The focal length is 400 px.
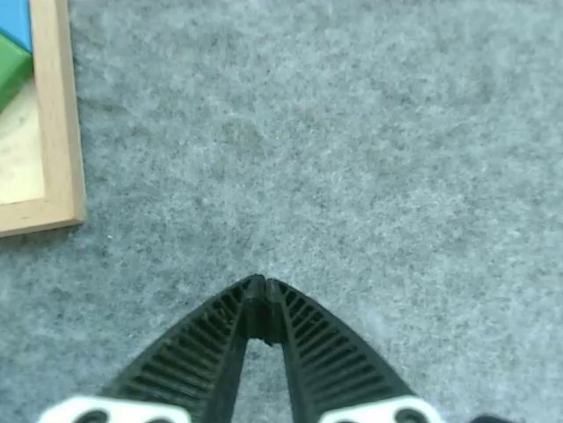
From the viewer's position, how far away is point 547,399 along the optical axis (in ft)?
0.423

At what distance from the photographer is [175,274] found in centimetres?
13.5

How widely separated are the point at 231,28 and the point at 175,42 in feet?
0.070

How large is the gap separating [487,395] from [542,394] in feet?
0.059

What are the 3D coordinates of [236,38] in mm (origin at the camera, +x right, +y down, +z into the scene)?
(-21, -64, 147)

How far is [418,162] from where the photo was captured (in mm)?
141

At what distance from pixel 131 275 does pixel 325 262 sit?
0.218 feet

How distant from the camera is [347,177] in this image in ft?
0.461

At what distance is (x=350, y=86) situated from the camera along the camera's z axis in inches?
5.70

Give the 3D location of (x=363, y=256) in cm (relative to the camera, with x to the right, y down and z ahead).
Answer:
(2.5, 1.5, 13.7)

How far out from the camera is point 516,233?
0.450ft

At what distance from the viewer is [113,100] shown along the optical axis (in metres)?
0.144

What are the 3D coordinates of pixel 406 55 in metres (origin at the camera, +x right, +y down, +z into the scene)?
(0.042, -0.057, 0.147)

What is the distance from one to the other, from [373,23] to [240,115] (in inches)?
2.39

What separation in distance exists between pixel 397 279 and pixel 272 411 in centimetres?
5.9

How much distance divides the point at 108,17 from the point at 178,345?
126 millimetres

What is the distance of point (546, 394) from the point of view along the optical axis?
0.424 ft

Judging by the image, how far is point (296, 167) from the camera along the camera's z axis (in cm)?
14.1
